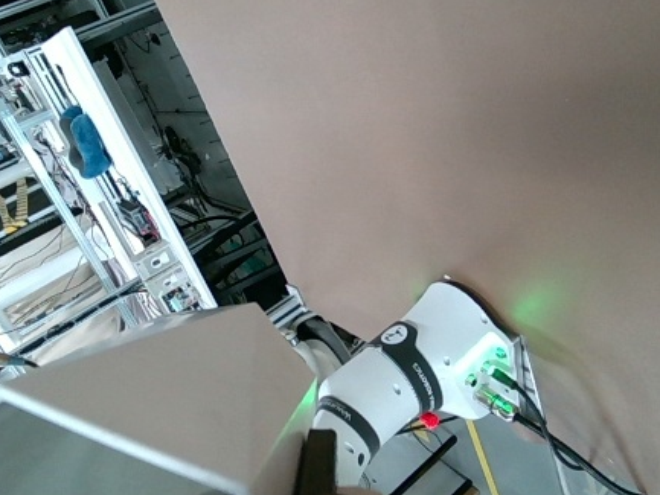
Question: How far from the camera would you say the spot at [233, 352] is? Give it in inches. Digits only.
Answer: 6.6

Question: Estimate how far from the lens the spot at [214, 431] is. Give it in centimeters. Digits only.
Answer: 12.8

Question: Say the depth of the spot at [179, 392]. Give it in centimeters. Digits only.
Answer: 14.1

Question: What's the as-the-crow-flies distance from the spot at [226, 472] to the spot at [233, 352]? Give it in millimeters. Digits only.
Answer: 57

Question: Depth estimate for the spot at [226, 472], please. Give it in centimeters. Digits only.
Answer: 11.3

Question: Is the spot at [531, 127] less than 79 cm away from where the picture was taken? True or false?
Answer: True.

